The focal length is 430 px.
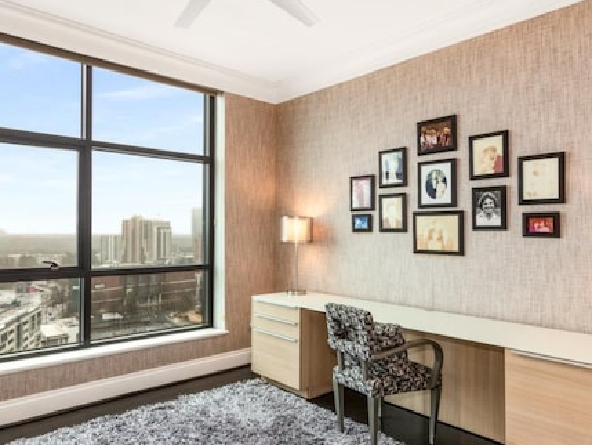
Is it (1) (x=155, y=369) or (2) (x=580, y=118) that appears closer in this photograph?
(2) (x=580, y=118)

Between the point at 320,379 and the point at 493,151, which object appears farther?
the point at 320,379

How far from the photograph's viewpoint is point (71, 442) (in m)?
2.52

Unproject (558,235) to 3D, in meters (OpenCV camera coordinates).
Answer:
(1.52, 0.08, 2.60)

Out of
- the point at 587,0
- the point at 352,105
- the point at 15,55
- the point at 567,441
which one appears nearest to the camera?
the point at 567,441

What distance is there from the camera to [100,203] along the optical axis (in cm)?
343

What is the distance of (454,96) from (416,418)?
228cm

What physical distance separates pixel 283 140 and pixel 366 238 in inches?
56.8

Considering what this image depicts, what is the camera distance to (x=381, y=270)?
3.51 meters

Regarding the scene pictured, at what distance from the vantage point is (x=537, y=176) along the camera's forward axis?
269cm

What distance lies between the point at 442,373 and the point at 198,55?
3.16 m

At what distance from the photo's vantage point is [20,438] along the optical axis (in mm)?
2585

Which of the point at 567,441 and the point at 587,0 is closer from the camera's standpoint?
the point at 567,441

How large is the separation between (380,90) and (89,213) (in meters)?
2.52

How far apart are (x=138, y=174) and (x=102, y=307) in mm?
1160

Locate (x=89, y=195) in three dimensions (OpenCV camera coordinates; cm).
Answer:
(-165, -21, 335)

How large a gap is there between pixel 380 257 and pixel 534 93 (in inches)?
60.6

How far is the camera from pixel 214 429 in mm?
2760

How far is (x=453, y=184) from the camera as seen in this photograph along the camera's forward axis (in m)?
3.08

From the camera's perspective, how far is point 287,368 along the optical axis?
3372 mm

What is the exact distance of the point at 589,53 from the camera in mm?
2511

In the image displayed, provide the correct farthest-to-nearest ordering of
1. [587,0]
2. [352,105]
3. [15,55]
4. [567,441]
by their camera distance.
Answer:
1. [352,105]
2. [15,55]
3. [587,0]
4. [567,441]

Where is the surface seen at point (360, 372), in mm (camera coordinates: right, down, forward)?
(381, 893, 2580)
